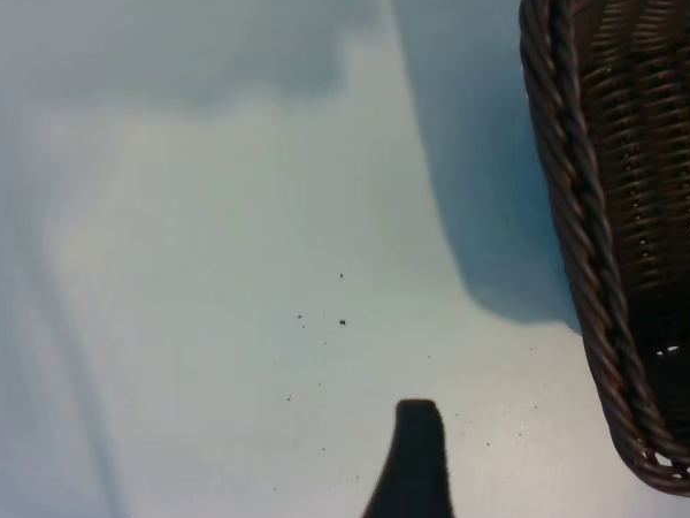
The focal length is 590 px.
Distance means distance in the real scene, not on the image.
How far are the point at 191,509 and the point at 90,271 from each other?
158 millimetres

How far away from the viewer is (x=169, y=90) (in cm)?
35.7

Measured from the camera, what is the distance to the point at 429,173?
14.60 inches

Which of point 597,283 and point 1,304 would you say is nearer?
point 597,283

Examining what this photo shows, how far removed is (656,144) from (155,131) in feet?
0.997

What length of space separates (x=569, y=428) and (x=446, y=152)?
194 mm

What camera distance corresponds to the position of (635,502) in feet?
1.287

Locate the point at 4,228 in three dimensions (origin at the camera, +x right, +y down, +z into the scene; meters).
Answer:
(-0.201, -0.018, 0.355)

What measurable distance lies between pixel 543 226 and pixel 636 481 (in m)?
0.177

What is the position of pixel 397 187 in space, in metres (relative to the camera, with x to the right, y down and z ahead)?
(0.033, -0.045, 0.370)

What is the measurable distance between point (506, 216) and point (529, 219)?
0.015 metres

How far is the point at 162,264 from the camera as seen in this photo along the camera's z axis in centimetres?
36.3

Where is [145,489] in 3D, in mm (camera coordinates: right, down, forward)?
(-121, 140, 370)

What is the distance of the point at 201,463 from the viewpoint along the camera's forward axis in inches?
14.63

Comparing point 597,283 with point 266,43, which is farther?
point 266,43

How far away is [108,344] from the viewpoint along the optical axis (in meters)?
0.363

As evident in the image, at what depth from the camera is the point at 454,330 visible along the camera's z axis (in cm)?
37.8

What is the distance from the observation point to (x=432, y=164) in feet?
1.216

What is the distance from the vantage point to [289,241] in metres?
0.367

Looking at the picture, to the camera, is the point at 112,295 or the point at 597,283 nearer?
the point at 597,283

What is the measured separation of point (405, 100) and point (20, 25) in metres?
0.232
